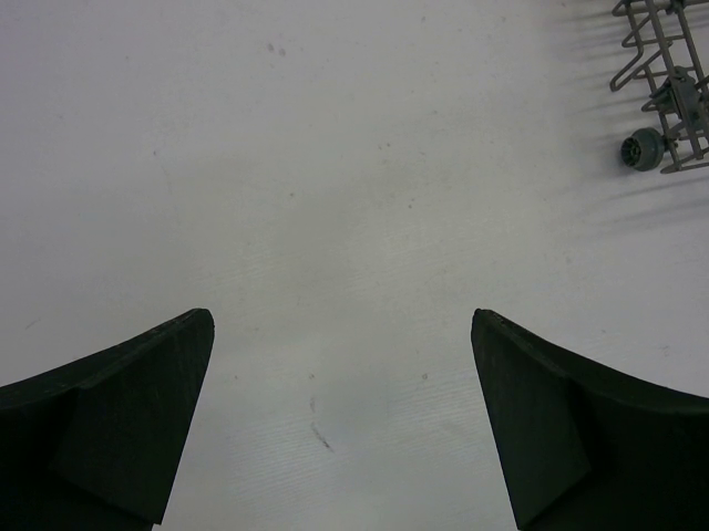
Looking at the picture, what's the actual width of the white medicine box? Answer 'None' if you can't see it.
None
The small wheel width? Answer 'None' if you can't see it.
approximately 3.2 cm
